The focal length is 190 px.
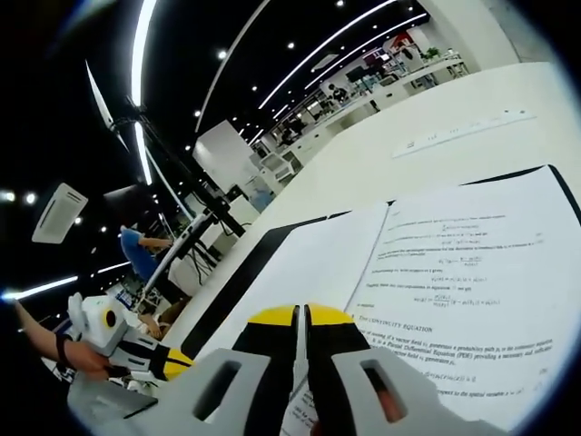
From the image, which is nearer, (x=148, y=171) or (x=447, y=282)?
(x=447, y=282)

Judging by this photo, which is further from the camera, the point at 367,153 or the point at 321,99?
the point at 321,99

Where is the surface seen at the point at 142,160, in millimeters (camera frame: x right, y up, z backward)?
(-2954, 1190, -2635)

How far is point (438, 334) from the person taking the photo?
0.066 metres

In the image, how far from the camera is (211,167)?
4.251m

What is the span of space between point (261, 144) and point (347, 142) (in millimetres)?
4969

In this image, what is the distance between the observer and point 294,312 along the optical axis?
0.097 m

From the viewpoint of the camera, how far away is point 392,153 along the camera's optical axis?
29.9 cm

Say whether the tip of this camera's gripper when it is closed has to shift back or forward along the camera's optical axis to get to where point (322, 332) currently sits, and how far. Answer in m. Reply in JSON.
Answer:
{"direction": "back", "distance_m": 0.050}

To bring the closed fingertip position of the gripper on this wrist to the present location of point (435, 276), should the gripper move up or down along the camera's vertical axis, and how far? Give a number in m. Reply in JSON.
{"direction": "up", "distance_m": 0.028}

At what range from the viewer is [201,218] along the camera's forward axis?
1.439ft

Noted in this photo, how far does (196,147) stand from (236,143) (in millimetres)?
1058

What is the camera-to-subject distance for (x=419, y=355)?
0.065m

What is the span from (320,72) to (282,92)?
4.603ft

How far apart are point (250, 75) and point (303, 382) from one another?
4.851 m

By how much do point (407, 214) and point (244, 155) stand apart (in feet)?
15.393

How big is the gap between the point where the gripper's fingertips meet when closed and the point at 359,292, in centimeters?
4.3

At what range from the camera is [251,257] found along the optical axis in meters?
0.372

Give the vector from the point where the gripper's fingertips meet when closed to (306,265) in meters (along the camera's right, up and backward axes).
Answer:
(0.006, 0.013, -0.088)

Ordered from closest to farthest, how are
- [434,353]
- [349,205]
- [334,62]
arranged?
[434,353] → [349,205] → [334,62]

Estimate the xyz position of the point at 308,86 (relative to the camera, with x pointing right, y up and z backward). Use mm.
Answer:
(316, 4137, -4785)

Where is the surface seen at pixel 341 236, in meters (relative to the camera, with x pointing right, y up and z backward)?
(0.049, -0.015, -0.209)

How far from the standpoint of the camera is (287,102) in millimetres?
4977

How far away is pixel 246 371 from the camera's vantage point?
1.92 inches

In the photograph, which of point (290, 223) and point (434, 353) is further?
point (290, 223)

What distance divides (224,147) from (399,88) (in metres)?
3.969

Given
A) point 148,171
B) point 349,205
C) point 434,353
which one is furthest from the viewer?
point 148,171
